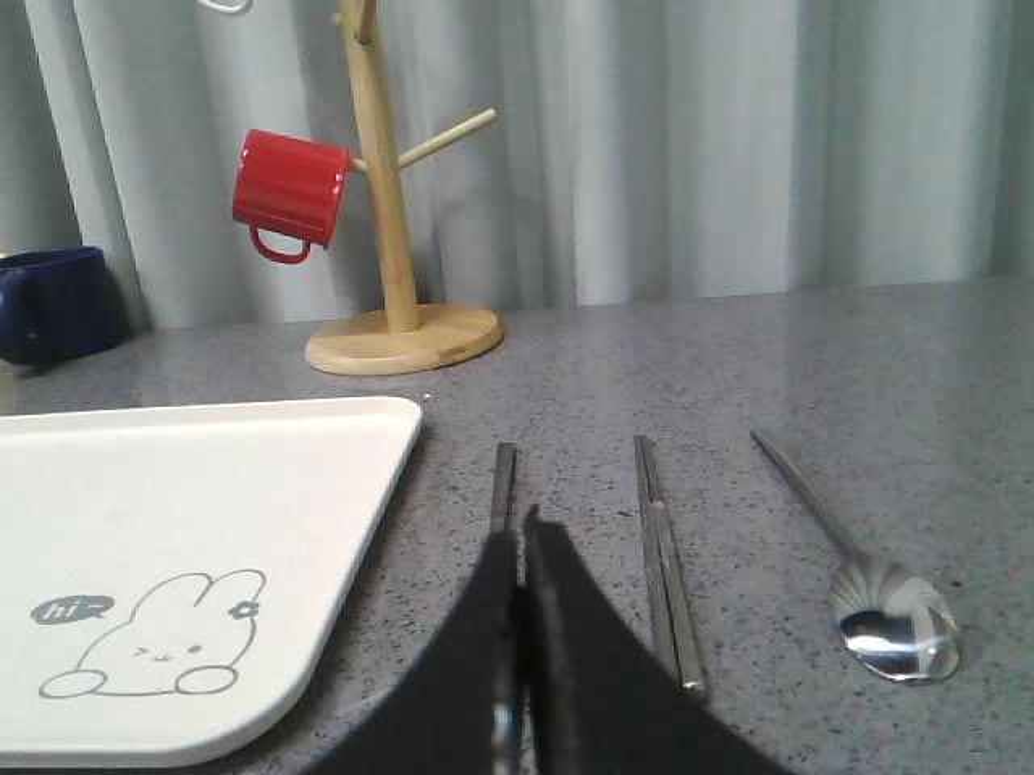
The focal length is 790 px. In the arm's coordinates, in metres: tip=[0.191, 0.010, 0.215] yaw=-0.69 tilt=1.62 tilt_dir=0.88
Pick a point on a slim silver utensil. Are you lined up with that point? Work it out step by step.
Slim silver utensil: at (666, 588)
Where the gripper would land, going straight down: below the picture
Gap right in the picture ≈ 0.040 m
Gap up in the picture ≈ 0.153 m
Picture right, in the arm's axes = (cos(yaw), sin(yaw)) = (cos(-0.69), sin(-0.69)) = (0.771, -0.637)
Picture up, in the arm's axes = (-sin(yaw), cos(yaw)) = (0.637, 0.771)
Move = gap right × picture right + gap up × picture up = 0.040 × (0.771, -0.637) + 0.153 × (0.637, 0.771) = (0.128, 0.092) m
Target = tip + move = (0.191, 0.010) + (0.128, 0.092) = (0.319, 0.102) m
Distance to move = √(0.128² + 0.092²) = 0.158 m
Lined up (within 0.02 m)? 0.158 ≥ 0.02, so no
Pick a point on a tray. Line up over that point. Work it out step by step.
Tray: at (184, 541)
Where the gripper would land, going straight down: below the picture
Gap right in the picture ≈ -0.161 m
Gap up in the picture ≈ 0.209 m
Picture right, in the arm's axes = (cos(yaw), sin(yaw)) = (cos(-0.69), sin(-0.69)) = (0.771, -0.637)
Picture up, in the arm's axes = (-sin(yaw), cos(yaw)) = (0.637, 0.771)
Move = gap right × picture right + gap up × picture up = -0.161 × (0.771, -0.637) + 0.209 × (0.637, 0.771) = (0.009, 0.264) m
Target = tip + move = (0.191, 0.010) + (0.009, 0.264) = (0.200, 0.274) m
Distance to move = √(0.009² + 0.264²) = 0.264 m
Already lined up (within 0.02 m)? 0.264 ≥ 0.02, so no
